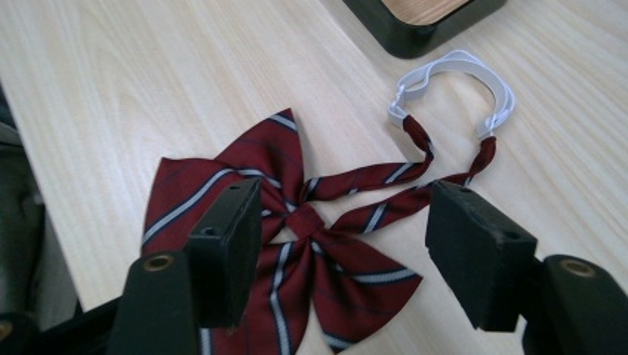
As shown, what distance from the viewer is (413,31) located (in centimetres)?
17.8

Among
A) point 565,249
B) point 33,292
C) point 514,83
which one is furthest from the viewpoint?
point 33,292

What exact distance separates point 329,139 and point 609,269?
162mm

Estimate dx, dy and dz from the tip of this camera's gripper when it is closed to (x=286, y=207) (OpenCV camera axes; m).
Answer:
(-0.023, 0.010, 0.058)

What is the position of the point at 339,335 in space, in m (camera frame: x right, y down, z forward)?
(0.013, 0.079, 0.161)

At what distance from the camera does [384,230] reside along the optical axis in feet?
0.58

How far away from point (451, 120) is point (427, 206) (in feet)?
0.18

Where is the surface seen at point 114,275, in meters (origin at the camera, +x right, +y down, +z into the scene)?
(-0.112, 0.056, 0.181)

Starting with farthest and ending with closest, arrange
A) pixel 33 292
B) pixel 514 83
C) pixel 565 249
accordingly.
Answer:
pixel 33 292 → pixel 514 83 → pixel 565 249

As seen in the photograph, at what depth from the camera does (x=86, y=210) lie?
0.19 metres

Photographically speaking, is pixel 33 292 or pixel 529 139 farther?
pixel 33 292

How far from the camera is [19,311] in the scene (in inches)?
9.09

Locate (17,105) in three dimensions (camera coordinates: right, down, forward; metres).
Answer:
(-0.199, -0.048, 0.215)

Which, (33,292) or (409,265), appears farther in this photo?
(33,292)

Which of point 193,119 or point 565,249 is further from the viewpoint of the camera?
point 193,119

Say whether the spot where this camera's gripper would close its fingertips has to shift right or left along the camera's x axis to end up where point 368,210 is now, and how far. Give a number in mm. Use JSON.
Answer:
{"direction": "right", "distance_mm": 21}

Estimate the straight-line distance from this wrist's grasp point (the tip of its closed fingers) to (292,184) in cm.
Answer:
6.1

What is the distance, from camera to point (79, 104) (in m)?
0.21

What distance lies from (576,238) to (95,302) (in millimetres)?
264

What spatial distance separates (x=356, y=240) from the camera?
0.530ft

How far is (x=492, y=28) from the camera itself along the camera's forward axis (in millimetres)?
206

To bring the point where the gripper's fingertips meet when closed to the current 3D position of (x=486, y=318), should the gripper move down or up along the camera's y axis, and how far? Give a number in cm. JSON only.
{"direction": "down", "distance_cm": 2.6}

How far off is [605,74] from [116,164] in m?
0.30

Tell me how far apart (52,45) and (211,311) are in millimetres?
255

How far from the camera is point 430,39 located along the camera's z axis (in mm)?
189

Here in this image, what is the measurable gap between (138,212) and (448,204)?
17.3 centimetres

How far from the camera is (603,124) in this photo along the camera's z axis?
18.5 centimetres
